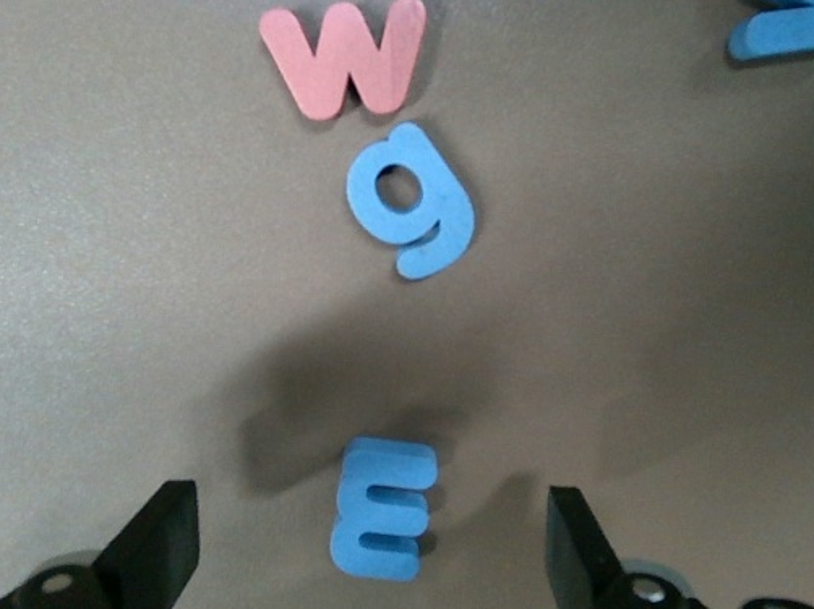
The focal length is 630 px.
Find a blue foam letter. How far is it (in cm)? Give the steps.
Location: (433, 230)
Endpoints: (370, 146), (451, 262)
Size in the image = √((451 - 370)² + (262 - 146)²) = 141 px
Physical size ≈ 3.2 cm
Depth = focal length · physical size / size in the image = 630 · 3.2 / 141 = 14.3 cm
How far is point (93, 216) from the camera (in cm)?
14.8
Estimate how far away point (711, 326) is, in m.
0.16
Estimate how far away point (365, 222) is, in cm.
14.2
